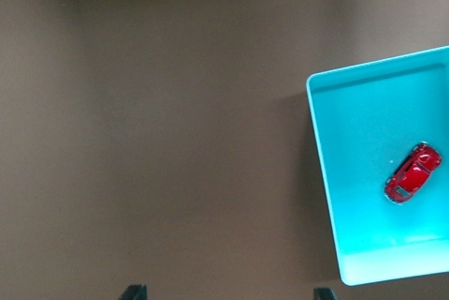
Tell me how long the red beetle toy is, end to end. 0.109 meters.
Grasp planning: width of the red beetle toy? 0.046 meters.
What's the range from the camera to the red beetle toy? 0.583 meters.
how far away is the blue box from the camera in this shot 0.610 meters.
